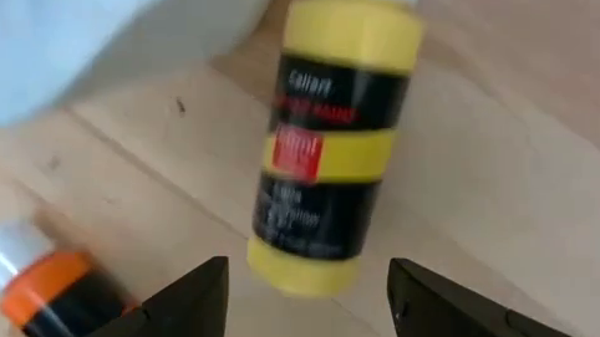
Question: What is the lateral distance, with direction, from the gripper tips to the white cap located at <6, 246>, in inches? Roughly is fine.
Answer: Left 4 in.

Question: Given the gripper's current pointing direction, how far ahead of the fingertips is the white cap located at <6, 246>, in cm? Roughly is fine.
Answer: 4 cm.

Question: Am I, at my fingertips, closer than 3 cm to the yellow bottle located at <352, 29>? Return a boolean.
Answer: False

